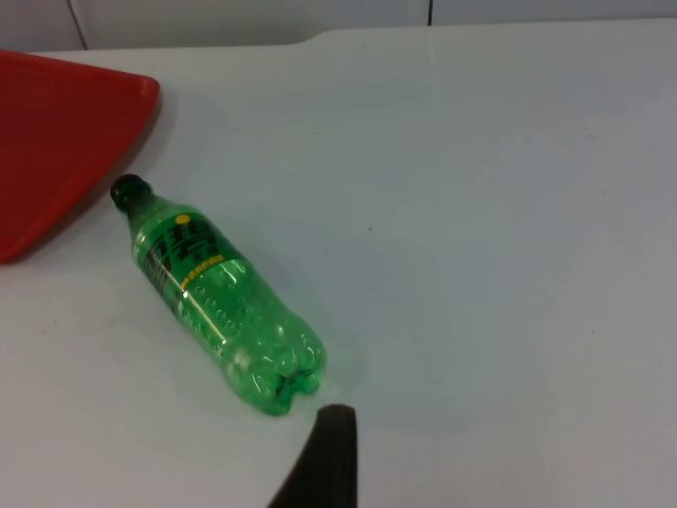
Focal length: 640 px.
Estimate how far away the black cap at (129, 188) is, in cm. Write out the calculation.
Actual size: about 2.9 cm
Endpoints: (113, 201), (142, 179)
Apparent size = sqrt((142 - 113)^2 + (201 - 179)^2) = 36 px
Distance = focal length * actual size / apparent size = 640 * 2.9 / 36 = 51.6 cm
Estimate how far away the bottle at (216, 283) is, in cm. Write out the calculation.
Actual size: about 6.1 cm
Endpoints: (179, 319), (244, 258)
Apparent size = sqrt((244 - 179)^2 + (319 - 258)^2) = 89 px
Distance = focal length * actual size / apparent size = 640 * 6.1 / 89 = 43.9 cm
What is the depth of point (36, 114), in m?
0.641
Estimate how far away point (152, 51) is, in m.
0.715
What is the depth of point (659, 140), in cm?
58.4
